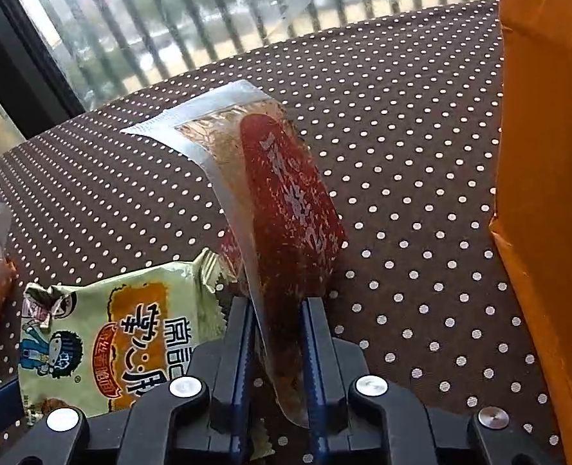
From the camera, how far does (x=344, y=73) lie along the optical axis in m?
0.263

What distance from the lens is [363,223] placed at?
17.7 centimetres

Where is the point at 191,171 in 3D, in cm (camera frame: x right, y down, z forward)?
(-5.8, -3.7, 23.8)

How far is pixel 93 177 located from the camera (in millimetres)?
271

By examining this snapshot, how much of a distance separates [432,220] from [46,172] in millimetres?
308

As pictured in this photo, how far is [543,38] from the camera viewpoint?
74 millimetres

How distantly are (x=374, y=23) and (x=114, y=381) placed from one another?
1.072ft

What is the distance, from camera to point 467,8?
0.963 feet

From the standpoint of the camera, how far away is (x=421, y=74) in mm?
239

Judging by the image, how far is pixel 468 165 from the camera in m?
0.181

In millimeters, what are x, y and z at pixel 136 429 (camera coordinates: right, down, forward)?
(-29, 39, 67)

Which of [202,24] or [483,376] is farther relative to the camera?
[202,24]

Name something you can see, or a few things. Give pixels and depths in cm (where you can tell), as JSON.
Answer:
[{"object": "green pack", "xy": [123, 336], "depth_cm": 13.4}, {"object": "red sauce pouch", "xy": [284, 208]}]

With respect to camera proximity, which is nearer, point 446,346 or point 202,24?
point 446,346

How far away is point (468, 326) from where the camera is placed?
0.438 feet

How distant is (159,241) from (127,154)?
104 millimetres

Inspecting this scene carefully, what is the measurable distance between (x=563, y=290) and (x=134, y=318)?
0.147 meters
